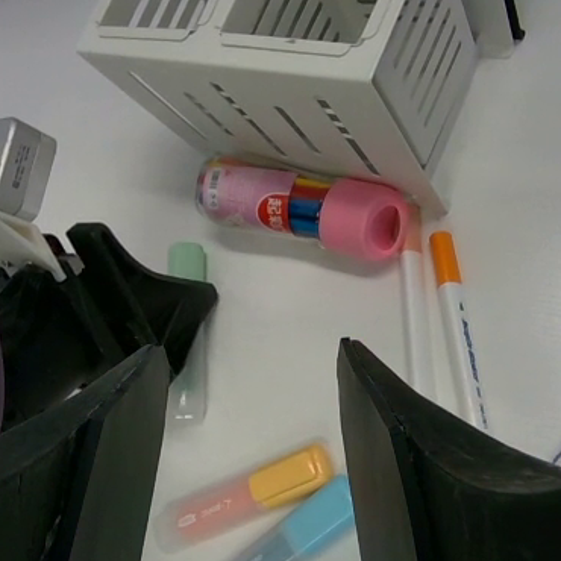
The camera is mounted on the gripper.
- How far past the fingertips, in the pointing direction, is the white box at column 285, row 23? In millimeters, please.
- 215 mm
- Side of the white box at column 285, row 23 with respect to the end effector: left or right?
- Right
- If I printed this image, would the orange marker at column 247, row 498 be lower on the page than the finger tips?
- Yes
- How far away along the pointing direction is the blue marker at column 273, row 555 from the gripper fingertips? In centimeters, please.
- 0.8 cm
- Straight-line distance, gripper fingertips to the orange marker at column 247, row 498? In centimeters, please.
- 21.2 cm
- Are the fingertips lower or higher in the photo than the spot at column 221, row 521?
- Higher
